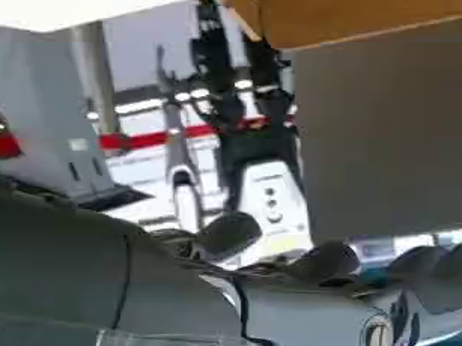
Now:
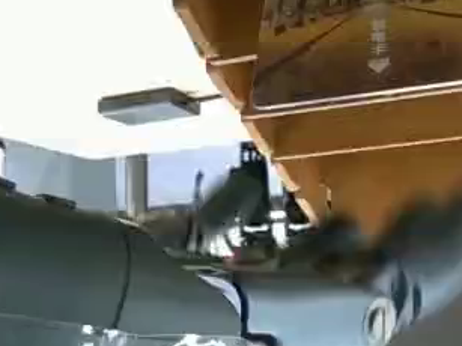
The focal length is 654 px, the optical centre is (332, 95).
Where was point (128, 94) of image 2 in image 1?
out of view
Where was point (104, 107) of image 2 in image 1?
out of view
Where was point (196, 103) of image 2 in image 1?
out of view
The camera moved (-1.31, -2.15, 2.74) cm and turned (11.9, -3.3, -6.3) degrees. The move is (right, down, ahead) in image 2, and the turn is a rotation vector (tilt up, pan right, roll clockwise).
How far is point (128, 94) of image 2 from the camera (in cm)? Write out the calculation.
Same point in image 1: out of view, so can't triangulate
Estimated depth ≈ 52.5 cm
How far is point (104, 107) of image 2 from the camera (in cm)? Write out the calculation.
Same point in image 1: out of view, so can't triangulate
Estimated depth ≈ 53.5 cm
